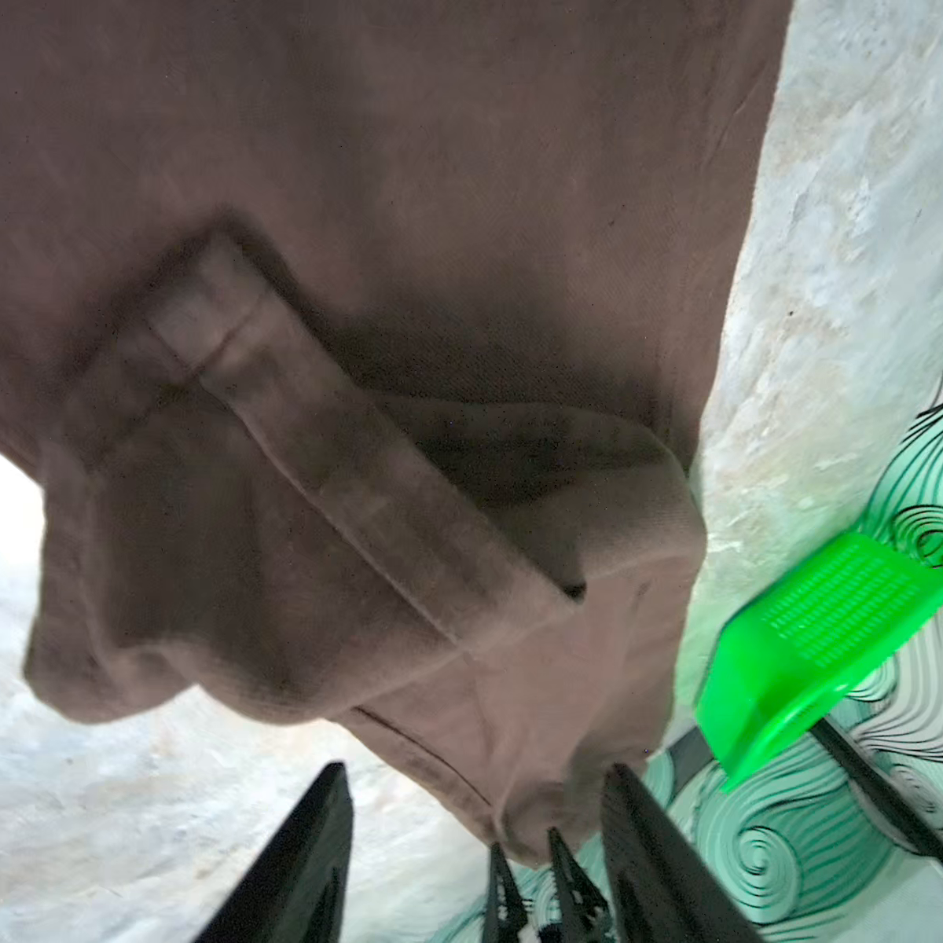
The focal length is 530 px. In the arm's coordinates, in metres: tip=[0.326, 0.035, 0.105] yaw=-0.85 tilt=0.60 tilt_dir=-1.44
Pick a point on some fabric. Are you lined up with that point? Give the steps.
Fabric: pixel (412, 558)
Spot straight below the gripper: (370, 587)
Gap right in the image ≈ 0.010 m
Gap up in the image ≈ 0.004 m
Image right, in the arm's axes = (cos(yaw), sin(yaw)) = (cos(-0.85), sin(-0.85)) = (0.660, -0.751)
Image up, in the arm's axes = (-sin(yaw), cos(yaw)) = (0.751, 0.660)
Move = gap right × image right + gap up × image up = 0.010 × (0.660, -0.751) + 0.004 × (0.751, 0.660) = (0.010, -0.005) m
Target = tip + move = (0.326, 0.035) + (0.010, -0.005) = (0.336, 0.030) m
Length of the move = √(0.010² + (-0.005)²) = 0.011 m
Lined up (within 0.02 m)? 0.011 < 0.02, so yes
